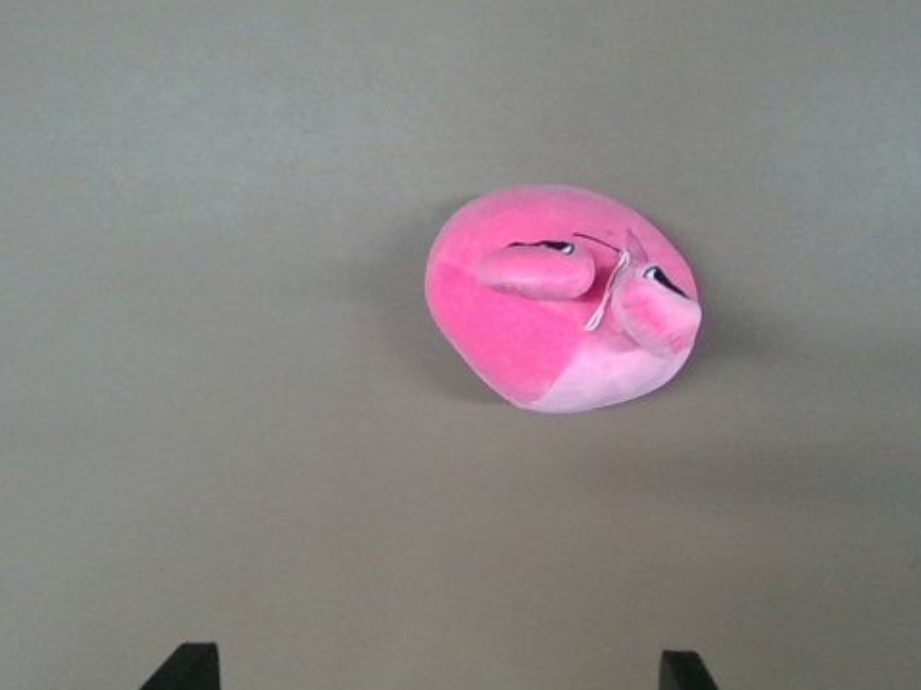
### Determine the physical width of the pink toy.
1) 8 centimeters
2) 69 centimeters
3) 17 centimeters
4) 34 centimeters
3

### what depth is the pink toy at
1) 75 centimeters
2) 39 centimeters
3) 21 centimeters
2

